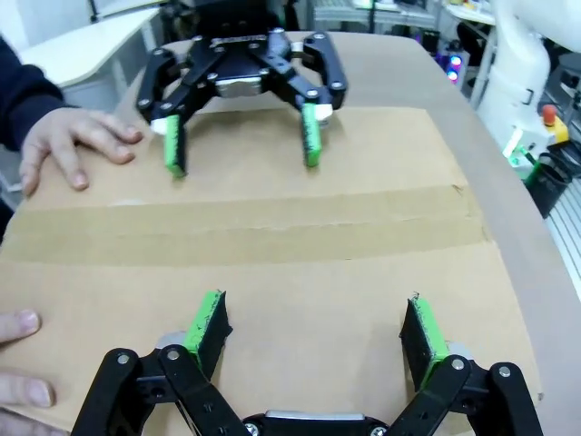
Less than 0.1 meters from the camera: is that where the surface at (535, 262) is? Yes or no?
No.
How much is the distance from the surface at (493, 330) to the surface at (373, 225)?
About 0.091 meters, straight-line.
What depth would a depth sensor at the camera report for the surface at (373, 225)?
Around 0.189 meters.
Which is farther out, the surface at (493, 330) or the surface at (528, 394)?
The surface at (493, 330) is further away.
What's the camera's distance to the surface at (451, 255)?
About 0.173 meters.
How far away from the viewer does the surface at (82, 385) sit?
Roughly 0.130 meters.
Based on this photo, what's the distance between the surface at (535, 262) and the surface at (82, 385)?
The distance is about 0.399 meters.
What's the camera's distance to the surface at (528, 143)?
Its depth is about 0.537 meters.
